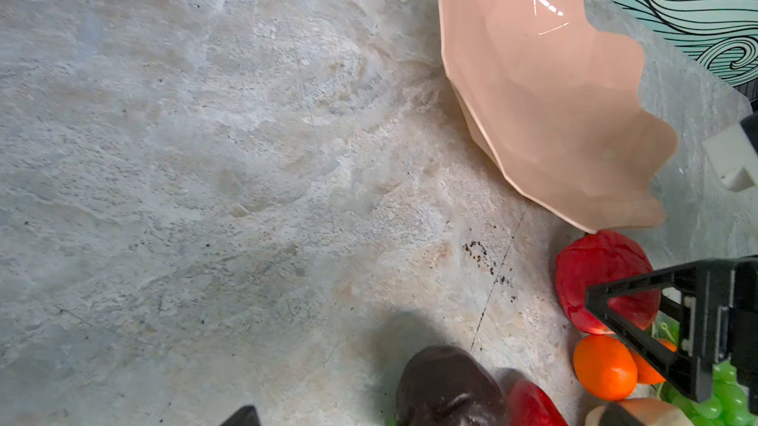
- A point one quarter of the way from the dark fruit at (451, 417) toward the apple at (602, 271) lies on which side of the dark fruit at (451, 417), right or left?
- right
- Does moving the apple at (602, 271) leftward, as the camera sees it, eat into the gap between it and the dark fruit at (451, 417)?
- yes
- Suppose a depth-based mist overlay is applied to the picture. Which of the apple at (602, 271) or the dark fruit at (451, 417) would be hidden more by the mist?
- the apple
